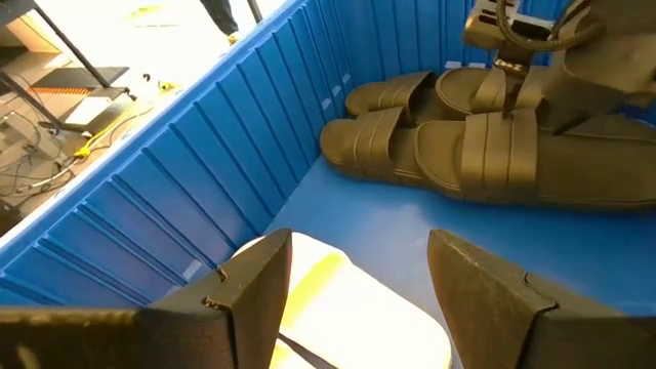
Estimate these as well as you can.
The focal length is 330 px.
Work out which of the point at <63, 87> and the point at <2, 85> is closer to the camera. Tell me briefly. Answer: Looks like the point at <2, 85>.
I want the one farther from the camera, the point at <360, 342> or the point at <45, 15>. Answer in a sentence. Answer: That's the point at <45, 15>.
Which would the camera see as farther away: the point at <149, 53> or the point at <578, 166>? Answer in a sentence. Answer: The point at <149, 53> is the farther one.
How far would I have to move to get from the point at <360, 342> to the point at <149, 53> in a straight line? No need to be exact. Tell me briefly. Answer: About 4.0 meters.
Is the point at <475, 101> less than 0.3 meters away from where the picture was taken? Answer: no
